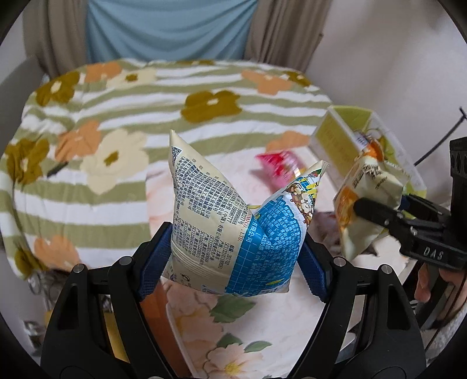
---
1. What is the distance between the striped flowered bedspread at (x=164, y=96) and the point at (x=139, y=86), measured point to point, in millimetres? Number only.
151
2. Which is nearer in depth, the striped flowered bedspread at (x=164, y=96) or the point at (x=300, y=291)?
point at (x=300, y=291)
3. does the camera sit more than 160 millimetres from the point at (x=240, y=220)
nope
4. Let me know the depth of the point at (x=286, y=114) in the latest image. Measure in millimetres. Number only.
792
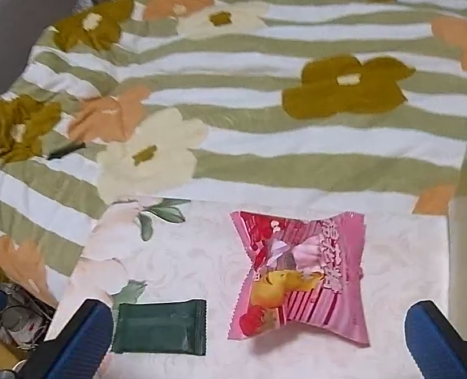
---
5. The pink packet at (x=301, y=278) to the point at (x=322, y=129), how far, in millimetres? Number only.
443
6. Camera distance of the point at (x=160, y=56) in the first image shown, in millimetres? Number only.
1046
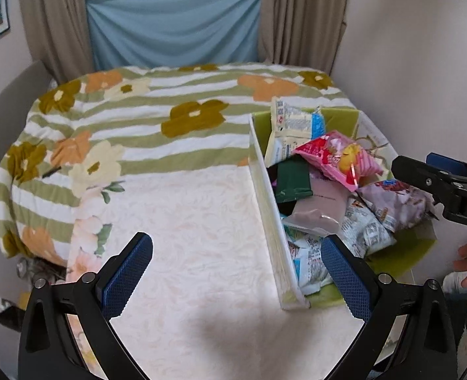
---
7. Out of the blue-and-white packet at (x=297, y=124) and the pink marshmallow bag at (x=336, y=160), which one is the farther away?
blue-and-white packet
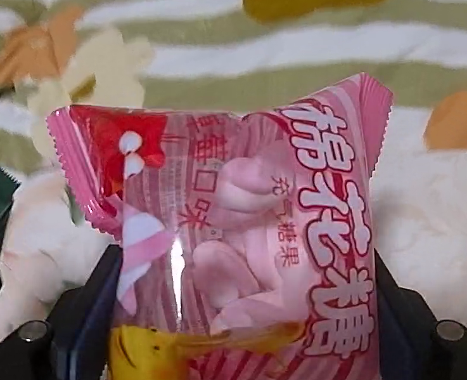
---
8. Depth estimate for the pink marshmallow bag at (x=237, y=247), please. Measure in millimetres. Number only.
85
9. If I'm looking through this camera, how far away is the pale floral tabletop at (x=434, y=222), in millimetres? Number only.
215
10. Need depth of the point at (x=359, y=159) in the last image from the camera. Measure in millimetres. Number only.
102
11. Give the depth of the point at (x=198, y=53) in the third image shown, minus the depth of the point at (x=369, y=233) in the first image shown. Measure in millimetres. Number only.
1048
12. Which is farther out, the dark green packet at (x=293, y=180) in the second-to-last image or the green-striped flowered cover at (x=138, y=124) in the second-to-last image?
green-striped flowered cover
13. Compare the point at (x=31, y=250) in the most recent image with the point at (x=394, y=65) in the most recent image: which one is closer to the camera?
point at (x=31, y=250) in the most recent image
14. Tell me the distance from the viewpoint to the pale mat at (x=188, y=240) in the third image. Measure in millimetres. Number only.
328
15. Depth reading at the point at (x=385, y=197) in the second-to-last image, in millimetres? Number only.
220
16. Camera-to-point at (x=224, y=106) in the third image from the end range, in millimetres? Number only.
754
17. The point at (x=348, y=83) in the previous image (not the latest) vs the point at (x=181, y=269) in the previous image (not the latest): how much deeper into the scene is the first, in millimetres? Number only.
695
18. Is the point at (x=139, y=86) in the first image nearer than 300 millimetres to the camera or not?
nope
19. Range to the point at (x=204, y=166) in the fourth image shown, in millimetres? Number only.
91
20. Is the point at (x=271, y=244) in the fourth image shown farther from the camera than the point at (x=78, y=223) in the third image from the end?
nope
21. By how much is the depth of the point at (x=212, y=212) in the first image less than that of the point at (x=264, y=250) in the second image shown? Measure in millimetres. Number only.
181
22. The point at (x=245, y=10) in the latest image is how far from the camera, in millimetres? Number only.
570
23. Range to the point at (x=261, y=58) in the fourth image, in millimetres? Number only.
522
